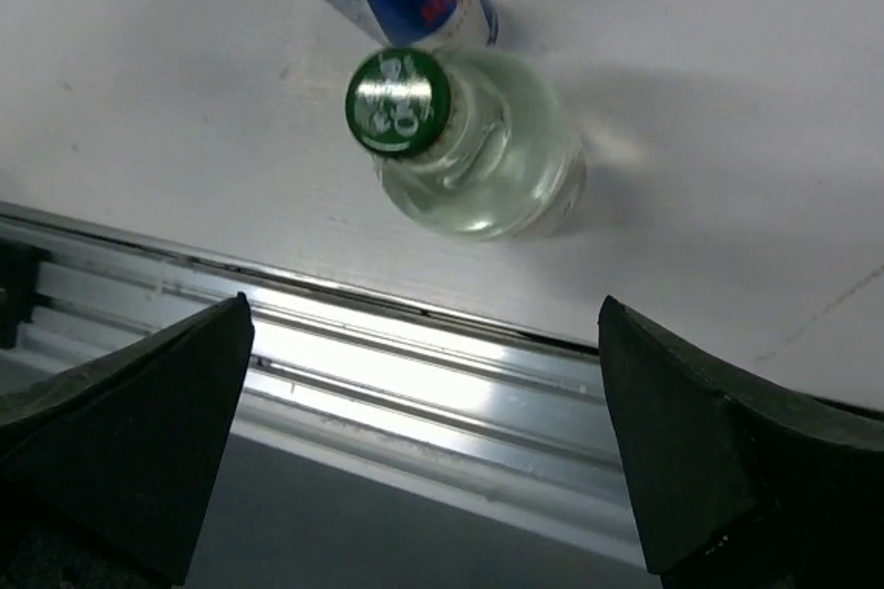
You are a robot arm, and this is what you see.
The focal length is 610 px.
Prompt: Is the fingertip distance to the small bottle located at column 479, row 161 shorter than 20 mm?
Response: no

